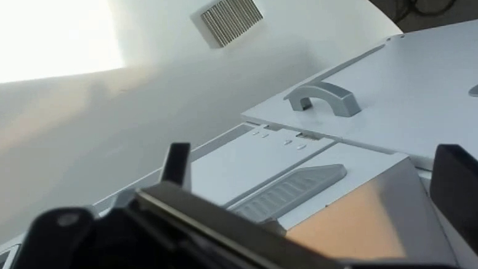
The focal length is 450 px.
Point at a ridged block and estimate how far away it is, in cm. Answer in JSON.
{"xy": [232, 16], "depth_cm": 68.2}
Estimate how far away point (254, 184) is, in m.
0.327
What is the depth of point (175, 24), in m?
0.666
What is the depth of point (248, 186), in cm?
32.7
